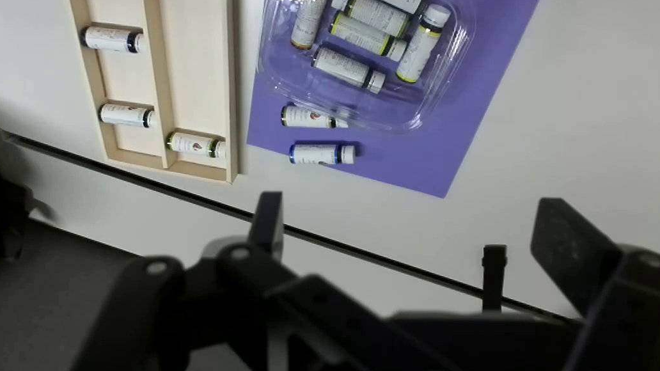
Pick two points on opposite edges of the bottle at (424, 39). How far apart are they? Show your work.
Real size: about 8.0 cm
Opposite edges: (404, 80), (441, 5)
Apparent size = sqrt((441 - 404)^2 + (80 - 5)^2) = 84 px
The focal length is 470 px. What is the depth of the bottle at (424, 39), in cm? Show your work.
Depth = focal length * real size / apparent size = 470 * 8.0 / 84 = 44.8 cm
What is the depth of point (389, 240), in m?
0.646
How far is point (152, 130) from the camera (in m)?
0.610
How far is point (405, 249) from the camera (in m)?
0.649
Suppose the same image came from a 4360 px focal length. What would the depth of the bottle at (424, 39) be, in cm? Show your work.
Depth = focal length * real size / apparent size = 4360 * 8.0 / 84 = 415.2 cm
